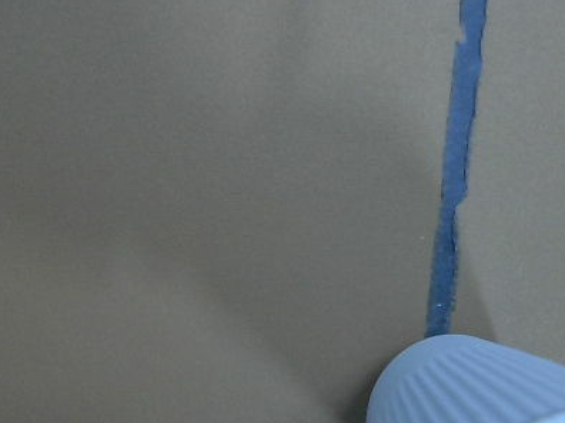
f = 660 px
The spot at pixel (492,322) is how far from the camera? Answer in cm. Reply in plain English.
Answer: The estimated depth of the spot at pixel (492,322) from the camera is 22.6 centimeters.
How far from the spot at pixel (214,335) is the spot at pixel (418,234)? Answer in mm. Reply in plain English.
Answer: In the real scene, the spot at pixel (418,234) and the spot at pixel (214,335) are separated by 76 millimeters, point to point.
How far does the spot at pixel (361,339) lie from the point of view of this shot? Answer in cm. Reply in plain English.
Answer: Seen from the camera, the spot at pixel (361,339) lies at a depth of 22.6 centimeters.
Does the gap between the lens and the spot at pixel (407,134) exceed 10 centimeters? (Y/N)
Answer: Y
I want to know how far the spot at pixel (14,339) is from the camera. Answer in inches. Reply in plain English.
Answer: The distance between the lens and the spot at pixel (14,339) is 8.9 inches.
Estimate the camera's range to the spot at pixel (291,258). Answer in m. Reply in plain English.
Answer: From the lens, the spot at pixel (291,258) is about 0.223 meters away.
